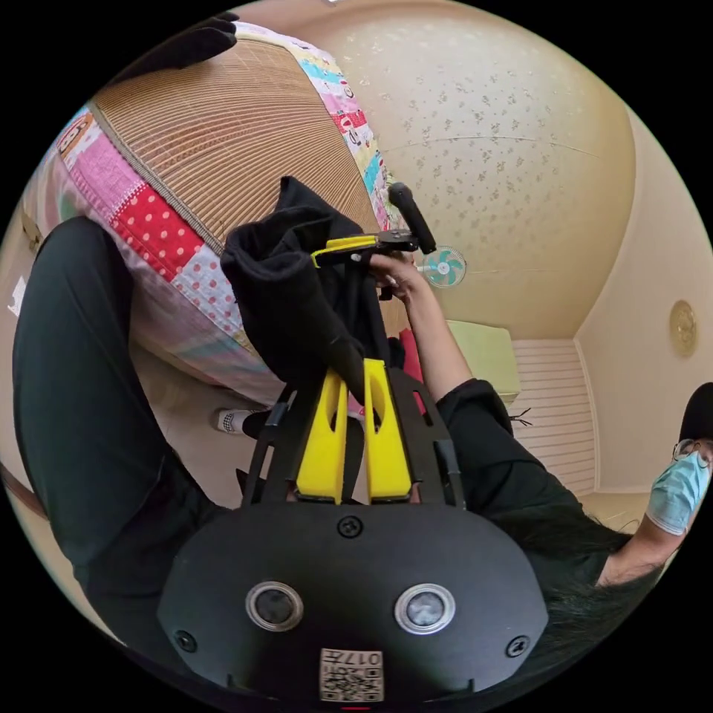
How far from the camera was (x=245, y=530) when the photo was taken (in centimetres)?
4.2

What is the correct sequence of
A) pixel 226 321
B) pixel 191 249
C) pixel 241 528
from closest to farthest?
pixel 241 528 < pixel 191 249 < pixel 226 321

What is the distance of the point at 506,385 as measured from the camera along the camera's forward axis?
2148 millimetres

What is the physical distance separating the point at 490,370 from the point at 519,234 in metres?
1.55

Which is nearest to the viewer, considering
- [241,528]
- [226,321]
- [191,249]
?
[241,528]

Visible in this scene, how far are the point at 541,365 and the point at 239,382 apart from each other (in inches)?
137.98

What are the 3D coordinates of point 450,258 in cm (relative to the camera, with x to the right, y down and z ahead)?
(77.7, -90.8, 160.6)

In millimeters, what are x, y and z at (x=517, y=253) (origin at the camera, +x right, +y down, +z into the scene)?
(1542, -1083, 1568)

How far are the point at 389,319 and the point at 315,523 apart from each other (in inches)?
37.92

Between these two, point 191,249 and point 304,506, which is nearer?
point 304,506

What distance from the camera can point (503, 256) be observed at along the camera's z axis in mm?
1648

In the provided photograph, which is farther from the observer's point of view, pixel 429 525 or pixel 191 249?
pixel 191 249

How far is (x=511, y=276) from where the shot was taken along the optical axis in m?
1.82

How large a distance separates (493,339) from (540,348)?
3.211 ft

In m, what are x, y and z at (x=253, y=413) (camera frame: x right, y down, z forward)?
(-0.420, 0.194, 0.751)

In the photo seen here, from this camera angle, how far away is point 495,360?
231.8 centimetres

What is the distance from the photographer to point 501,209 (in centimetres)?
125.6

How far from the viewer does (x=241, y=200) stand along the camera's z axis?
22.6 centimetres

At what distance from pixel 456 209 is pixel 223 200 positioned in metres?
1.90

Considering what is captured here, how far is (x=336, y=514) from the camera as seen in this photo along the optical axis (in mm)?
49

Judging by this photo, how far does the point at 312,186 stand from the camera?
0.41 m

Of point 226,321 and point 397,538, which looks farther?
point 226,321
